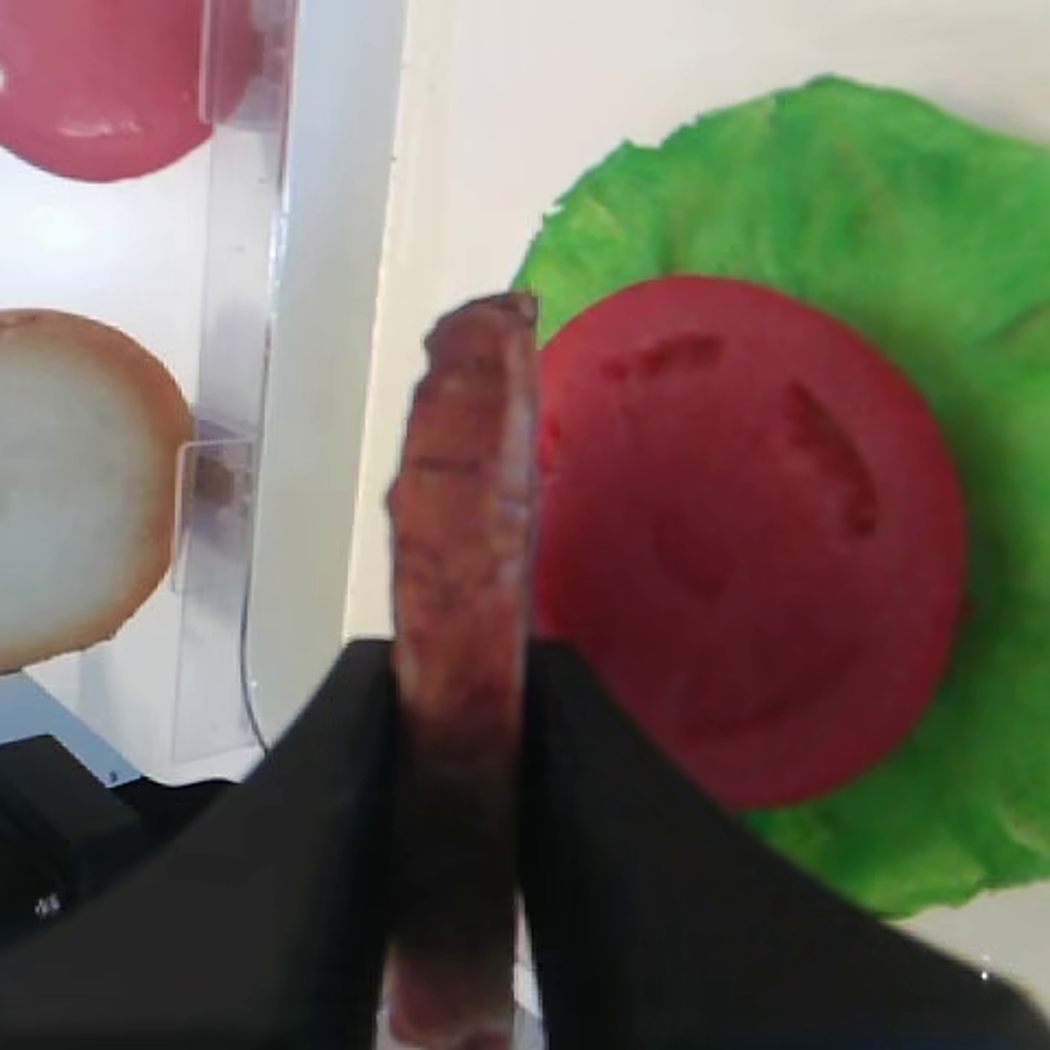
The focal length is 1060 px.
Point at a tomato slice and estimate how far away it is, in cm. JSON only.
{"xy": [753, 537], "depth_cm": 15.4}
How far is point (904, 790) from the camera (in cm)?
14.8
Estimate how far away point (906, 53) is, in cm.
16.3
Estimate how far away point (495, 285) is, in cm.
22.8
